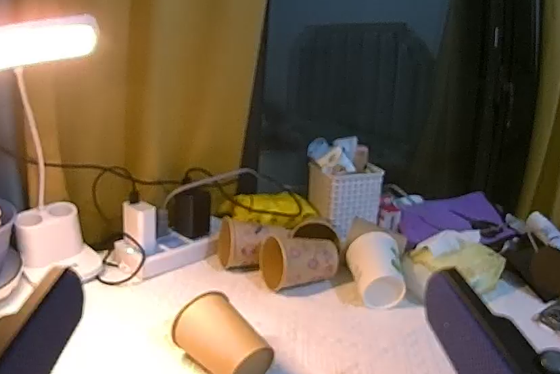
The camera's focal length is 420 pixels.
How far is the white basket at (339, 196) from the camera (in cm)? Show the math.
Actual size ≈ 11.9 cm
Opposite edges: (309, 201), (379, 201)
Size in pixels = 379 - 309 = 70 px
Distance = focal length * actual size / size in pixels = 420 * 11.9 / 70 = 71.4 cm
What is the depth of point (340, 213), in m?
0.663
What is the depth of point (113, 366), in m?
0.348
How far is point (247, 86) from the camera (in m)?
0.624
